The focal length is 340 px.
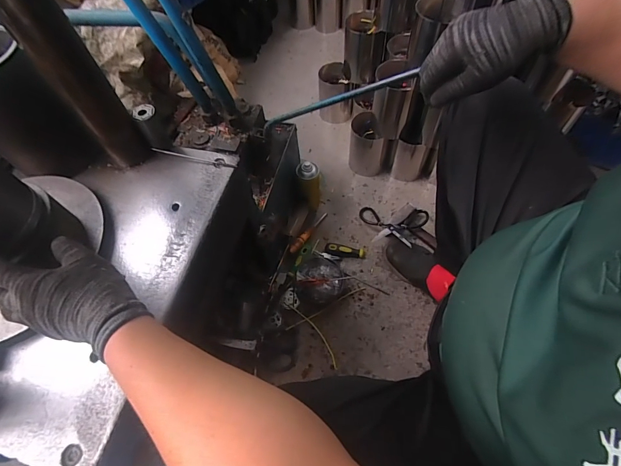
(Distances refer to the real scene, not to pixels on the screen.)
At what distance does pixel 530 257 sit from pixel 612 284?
104mm

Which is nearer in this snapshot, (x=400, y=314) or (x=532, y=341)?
(x=532, y=341)

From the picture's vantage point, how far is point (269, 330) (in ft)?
2.712

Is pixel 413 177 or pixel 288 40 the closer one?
pixel 413 177

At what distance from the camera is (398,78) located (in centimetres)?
49.0

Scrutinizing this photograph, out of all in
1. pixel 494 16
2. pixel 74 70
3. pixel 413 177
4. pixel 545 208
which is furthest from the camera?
pixel 413 177

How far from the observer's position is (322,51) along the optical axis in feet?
4.756

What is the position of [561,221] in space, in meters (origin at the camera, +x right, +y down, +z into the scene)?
(0.250, -0.011, 0.337)

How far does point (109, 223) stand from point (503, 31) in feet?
1.859

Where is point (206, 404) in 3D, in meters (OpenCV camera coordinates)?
(-0.082, 0.135, 0.264)

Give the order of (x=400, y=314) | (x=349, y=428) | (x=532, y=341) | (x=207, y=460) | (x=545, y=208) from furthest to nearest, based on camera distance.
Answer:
(x=400, y=314) → (x=545, y=208) → (x=349, y=428) → (x=532, y=341) → (x=207, y=460)

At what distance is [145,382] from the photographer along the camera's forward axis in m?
0.286

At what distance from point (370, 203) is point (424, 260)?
25.3 cm

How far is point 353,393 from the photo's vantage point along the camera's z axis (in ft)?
1.210

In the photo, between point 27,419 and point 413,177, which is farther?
point 413,177

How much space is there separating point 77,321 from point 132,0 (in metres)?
0.491

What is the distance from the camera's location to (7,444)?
14.37 inches

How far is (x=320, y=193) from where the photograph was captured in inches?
41.64

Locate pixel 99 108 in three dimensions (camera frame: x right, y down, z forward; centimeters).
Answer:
(-30.1, -17.7, 47.7)

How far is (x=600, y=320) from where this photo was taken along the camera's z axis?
231mm

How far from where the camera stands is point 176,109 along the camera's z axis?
0.767 metres

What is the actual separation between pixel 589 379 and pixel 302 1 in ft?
5.465

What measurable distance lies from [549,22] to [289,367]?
758 mm
